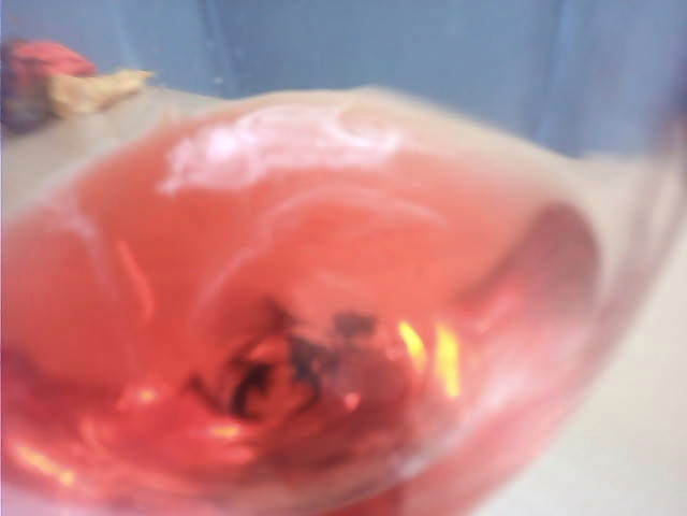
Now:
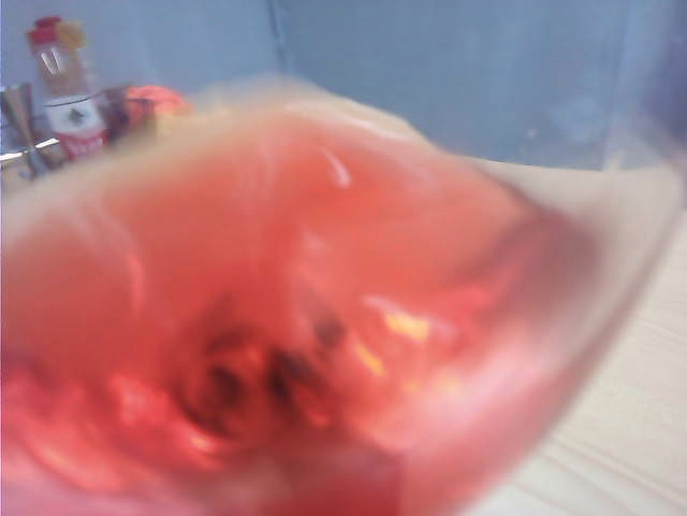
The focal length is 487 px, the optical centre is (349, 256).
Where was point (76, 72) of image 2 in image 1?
out of view
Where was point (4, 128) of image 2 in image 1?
out of view
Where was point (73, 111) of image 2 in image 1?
out of view
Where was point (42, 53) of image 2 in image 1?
out of view
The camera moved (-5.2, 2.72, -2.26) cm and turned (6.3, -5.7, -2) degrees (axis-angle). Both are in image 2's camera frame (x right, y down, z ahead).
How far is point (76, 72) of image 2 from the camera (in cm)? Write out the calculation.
Same point in image 1: out of view, so can't triangulate
Depth by eye ≈ 79.7 cm
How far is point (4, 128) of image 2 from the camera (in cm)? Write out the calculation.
Same point in image 1: out of view, so can't triangulate
Depth by eye ≈ 73.7 cm
